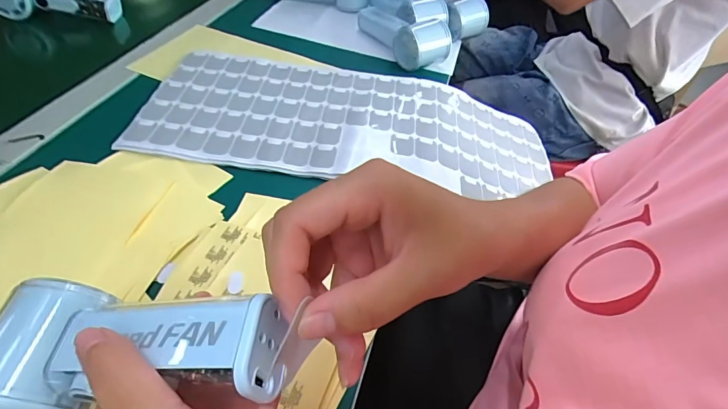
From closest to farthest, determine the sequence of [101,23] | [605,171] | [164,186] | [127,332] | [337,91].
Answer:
1. [127,332]
2. [605,171]
3. [164,186]
4. [337,91]
5. [101,23]

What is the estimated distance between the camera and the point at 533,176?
482mm

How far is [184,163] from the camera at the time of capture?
0.390 meters

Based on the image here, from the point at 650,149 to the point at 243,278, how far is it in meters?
0.299

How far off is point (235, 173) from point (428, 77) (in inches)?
11.33

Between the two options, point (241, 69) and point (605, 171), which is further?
point (241, 69)

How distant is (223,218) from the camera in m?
0.349

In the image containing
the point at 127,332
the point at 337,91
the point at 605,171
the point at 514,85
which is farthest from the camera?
the point at 514,85

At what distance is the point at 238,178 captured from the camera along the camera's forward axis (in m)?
0.387

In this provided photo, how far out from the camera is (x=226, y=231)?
1.094 ft

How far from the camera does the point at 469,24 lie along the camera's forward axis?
605mm

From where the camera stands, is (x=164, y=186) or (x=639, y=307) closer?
(x=639, y=307)

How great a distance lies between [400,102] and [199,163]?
0.237m

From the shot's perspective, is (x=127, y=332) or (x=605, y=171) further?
(x=605, y=171)

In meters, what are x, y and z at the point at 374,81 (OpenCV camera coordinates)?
(0.013, -0.153, 0.507)

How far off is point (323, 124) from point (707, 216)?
1.125 ft

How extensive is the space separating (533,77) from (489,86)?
90mm

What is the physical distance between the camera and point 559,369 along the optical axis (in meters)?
0.213

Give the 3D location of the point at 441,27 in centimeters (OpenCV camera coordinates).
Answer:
(10.5, -23.9, 54.9)

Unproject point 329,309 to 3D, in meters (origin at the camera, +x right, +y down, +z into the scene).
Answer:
(-0.013, 0.041, 0.158)

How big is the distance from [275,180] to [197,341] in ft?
0.797

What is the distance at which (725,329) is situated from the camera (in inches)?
6.58

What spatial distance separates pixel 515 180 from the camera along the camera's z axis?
1.523 ft
